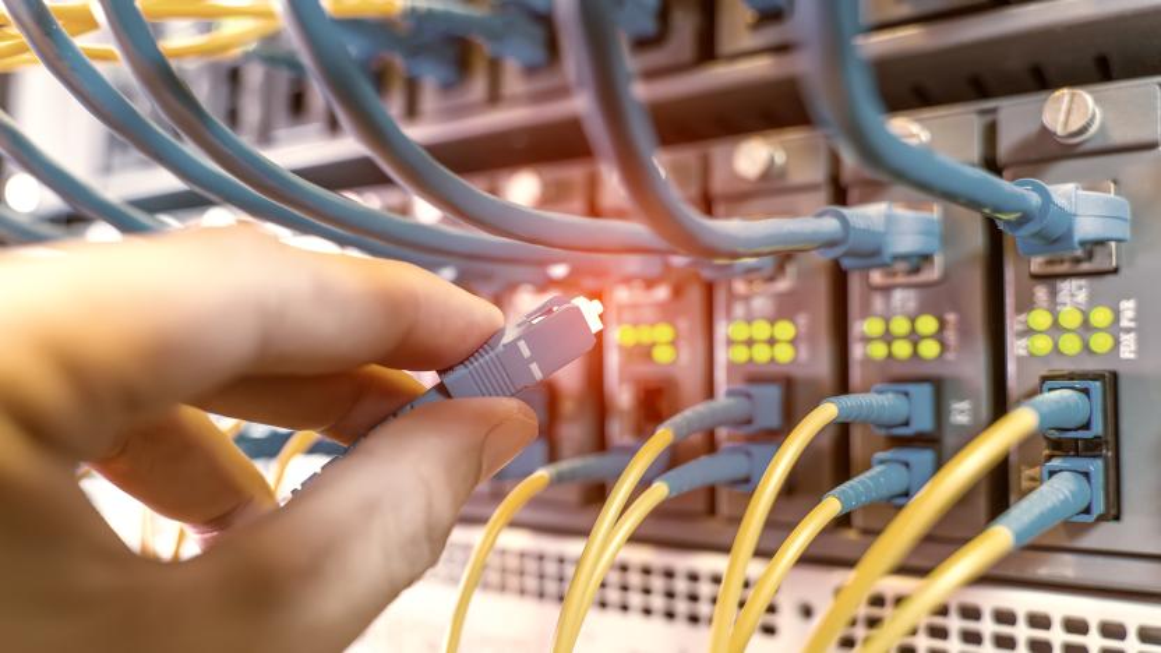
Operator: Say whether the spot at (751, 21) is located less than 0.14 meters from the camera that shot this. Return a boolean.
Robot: False
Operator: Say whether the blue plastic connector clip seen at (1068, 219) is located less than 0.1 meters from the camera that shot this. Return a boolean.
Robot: False
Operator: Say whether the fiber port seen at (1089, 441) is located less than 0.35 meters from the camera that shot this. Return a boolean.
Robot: True
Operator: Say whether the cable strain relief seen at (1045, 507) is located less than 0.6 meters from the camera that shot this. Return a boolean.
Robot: True
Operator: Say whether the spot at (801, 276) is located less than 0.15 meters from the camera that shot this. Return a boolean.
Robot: False
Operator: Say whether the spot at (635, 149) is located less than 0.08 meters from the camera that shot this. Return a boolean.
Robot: False
